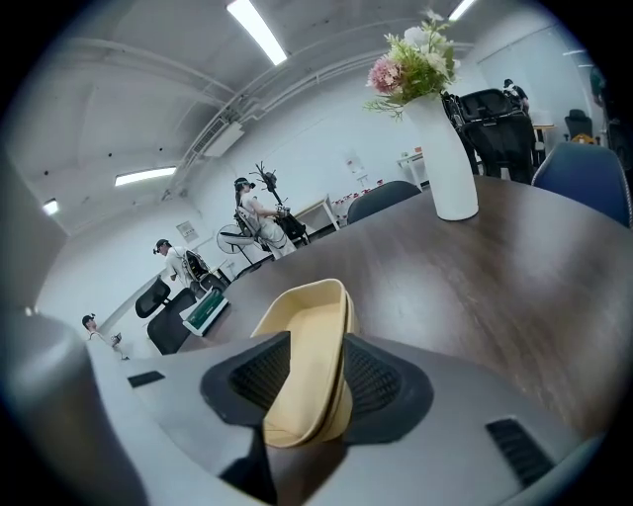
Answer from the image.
what is distance of the surface at (429,310) to the camera
Use m. Leave out the unit. 0.141
Tell me which of the surface at (411,146) and the surface at (268,328) is more distant from the lens. surface at (411,146)
How far does the camera sit from the surface at (417,310) (m)? Leave out the unit. 0.150
Check whether the distance from the camera to the surface at (366,156) exceeds 1 m. Reply YES or NO. YES
depth of the surface at (294,164)
Use m. Leave out the unit. 2.734
Tell me how far into the scene the surface at (439,191) sits, measured from the camera. Use m. Leave out the unit. 0.226
